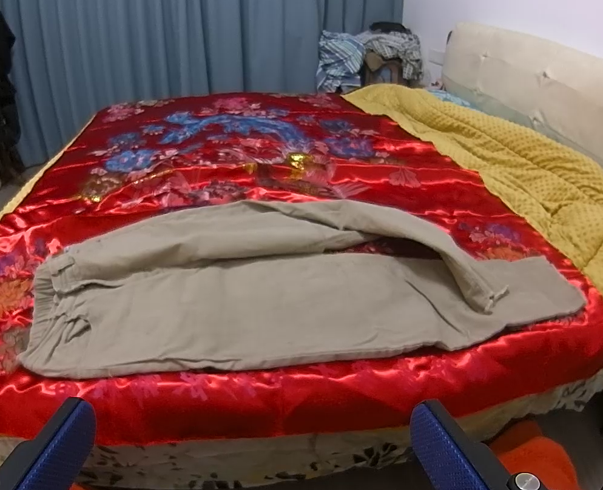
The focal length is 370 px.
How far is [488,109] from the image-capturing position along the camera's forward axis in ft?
4.975

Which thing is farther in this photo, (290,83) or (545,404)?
(290,83)

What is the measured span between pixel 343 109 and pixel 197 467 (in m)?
1.571

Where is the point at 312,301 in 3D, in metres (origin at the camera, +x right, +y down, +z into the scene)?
(0.016, 0.080, 0.529)

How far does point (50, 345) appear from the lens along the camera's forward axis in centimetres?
39.3

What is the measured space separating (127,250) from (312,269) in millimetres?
298

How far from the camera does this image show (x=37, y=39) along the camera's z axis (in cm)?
192.8

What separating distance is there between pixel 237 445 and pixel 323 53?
2.576 meters

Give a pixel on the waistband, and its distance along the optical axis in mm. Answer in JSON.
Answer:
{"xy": [56, 299], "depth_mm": 472}

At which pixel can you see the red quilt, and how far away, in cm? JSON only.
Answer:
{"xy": [256, 409], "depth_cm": 37.7}

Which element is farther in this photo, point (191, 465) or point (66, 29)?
point (66, 29)

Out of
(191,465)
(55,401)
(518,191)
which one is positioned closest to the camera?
(55,401)

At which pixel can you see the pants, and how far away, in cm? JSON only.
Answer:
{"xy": [245, 292], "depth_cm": 53.4}

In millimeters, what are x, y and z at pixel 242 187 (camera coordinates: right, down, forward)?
(-128, -131, 830)

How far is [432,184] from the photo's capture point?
3.083 ft

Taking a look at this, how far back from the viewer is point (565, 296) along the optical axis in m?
0.565

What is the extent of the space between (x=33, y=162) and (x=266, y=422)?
9.888 feet

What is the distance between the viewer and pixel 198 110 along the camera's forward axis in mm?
1545

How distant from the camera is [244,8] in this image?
224.8cm

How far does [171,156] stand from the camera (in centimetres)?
97.6
